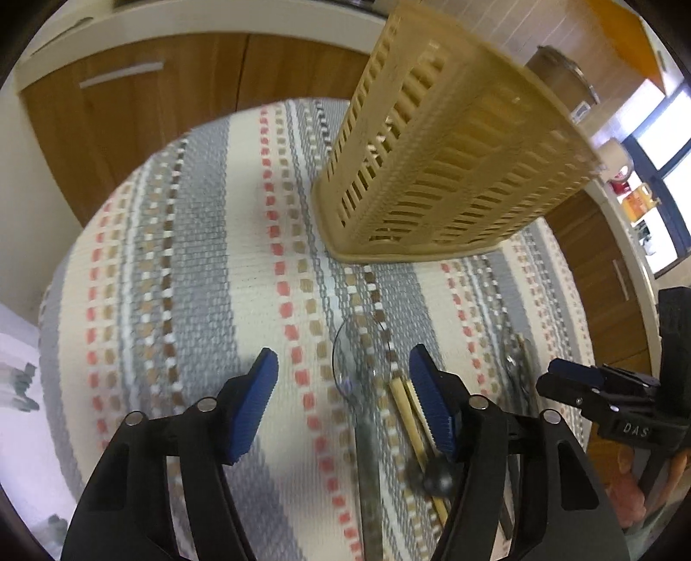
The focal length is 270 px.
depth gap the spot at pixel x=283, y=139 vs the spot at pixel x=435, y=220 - 0.054 m
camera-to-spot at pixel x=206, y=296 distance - 0.148 m
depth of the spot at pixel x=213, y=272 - 0.155 m
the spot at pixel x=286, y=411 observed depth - 0.140 m
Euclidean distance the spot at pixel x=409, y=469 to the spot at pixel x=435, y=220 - 0.169 m
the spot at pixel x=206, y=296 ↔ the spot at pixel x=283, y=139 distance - 0.162 m
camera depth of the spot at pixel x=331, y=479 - 0.130 m
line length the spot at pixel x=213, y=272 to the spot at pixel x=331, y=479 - 0.149 m
